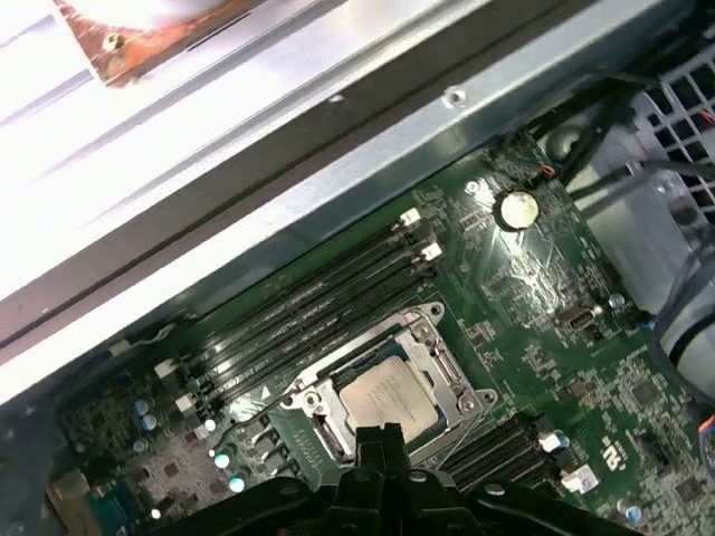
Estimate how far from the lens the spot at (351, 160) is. 0.092 m
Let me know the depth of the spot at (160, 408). 0.240 m
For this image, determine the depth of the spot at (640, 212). 0.256 m
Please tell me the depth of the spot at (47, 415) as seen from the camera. 0.200 m
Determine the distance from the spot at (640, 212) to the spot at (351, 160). 0.235 m
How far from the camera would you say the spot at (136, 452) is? 0.240 m
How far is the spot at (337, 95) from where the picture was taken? 0.091 m
